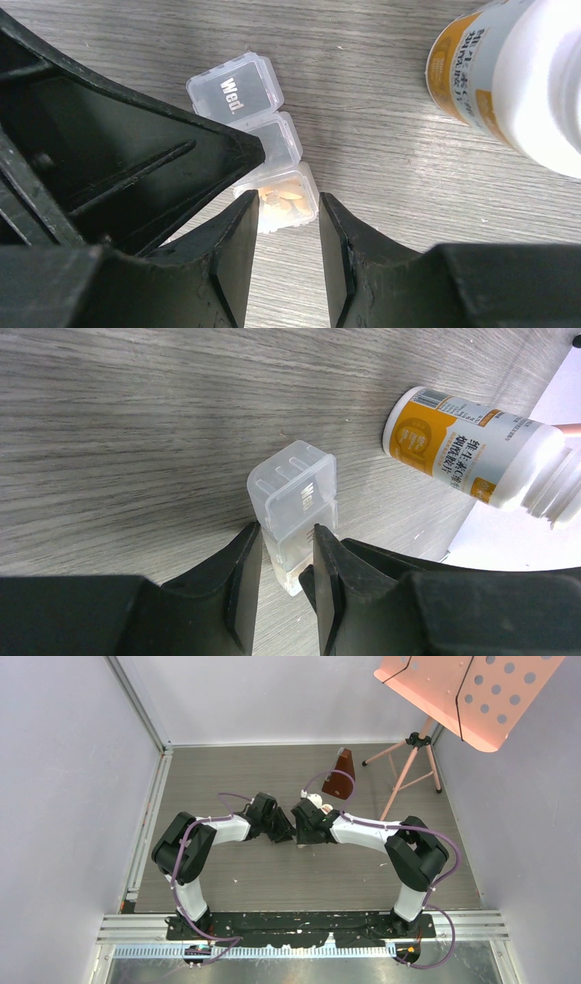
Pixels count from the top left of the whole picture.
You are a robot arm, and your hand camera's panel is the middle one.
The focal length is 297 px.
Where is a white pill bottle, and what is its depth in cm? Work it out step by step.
Location: (473, 458)
Opposite edges: (475, 498), (496, 409)
Apparent size = √((496 − 475)² + (498 − 409)²) = 91 px
Physical size ≈ 4.9 cm
Distance = focal length × physical size ÷ apparent size = 297 × 4.9 ÷ 91 = 16.0 cm
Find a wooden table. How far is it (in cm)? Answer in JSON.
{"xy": [124, 430], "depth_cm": 8.8}
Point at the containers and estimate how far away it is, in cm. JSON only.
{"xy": [295, 500], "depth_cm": 12.5}
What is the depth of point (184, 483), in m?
0.111
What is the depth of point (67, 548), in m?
0.093
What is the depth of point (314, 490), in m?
0.131
